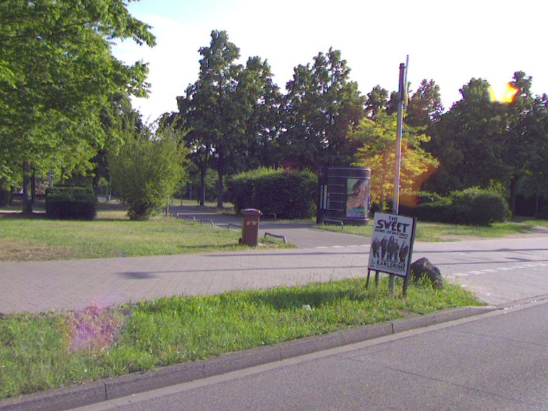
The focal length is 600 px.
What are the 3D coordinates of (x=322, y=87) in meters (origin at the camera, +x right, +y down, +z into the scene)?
(3.99, -9.59, 51.91)

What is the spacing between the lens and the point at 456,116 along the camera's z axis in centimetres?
5556

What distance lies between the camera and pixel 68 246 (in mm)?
12903

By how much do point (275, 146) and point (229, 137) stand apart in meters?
14.0

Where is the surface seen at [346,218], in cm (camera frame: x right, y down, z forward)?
(324, 56, 2799)

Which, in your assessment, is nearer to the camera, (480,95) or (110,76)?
(110,76)

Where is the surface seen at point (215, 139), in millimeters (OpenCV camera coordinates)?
(-4439, -4781, 44879)

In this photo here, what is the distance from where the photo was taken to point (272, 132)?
179 ft

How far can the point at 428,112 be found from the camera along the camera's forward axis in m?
55.2

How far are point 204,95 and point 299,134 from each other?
8.97m

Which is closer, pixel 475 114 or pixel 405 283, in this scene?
pixel 405 283

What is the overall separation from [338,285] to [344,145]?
4173cm

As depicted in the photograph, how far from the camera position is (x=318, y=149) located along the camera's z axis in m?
50.7

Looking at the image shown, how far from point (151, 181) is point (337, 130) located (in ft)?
86.1

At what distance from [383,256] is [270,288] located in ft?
6.39

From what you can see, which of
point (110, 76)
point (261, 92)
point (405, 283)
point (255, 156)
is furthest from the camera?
point (261, 92)

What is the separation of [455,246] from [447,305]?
9.85 metres

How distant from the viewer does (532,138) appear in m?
60.0

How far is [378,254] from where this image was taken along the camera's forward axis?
9492 mm

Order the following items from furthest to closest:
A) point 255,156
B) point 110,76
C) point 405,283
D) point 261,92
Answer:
point 261,92 > point 255,156 > point 110,76 > point 405,283

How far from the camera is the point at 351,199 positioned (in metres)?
28.0

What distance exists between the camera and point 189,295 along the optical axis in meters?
7.58

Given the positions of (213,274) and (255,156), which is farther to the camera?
(255,156)
